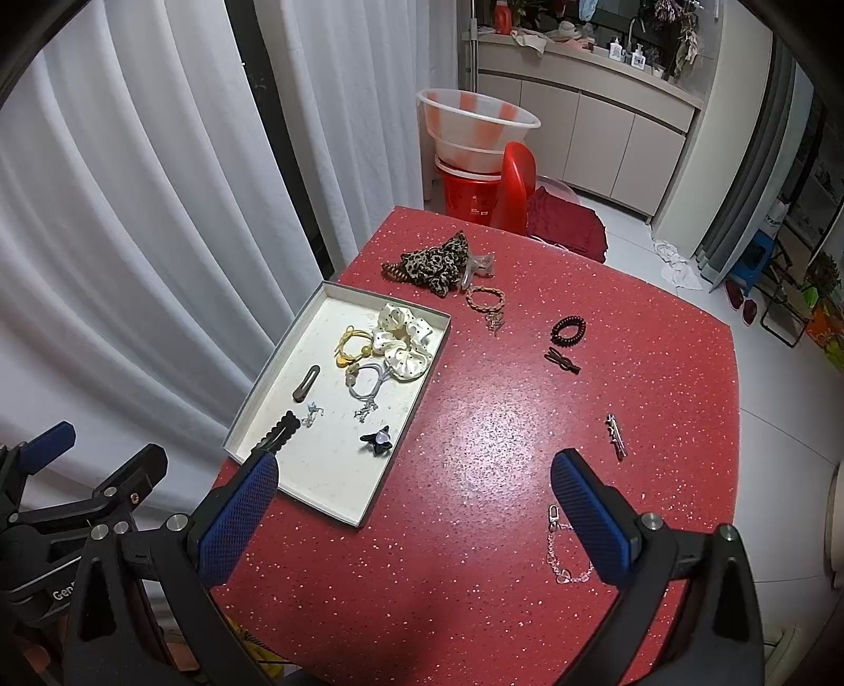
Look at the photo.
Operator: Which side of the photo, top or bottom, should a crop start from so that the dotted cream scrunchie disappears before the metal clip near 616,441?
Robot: top
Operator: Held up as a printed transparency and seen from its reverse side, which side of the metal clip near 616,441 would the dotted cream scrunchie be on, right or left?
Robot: right
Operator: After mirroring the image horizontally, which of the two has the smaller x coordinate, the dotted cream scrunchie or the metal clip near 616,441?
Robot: the metal clip
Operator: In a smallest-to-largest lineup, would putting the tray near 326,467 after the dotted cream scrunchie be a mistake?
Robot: no
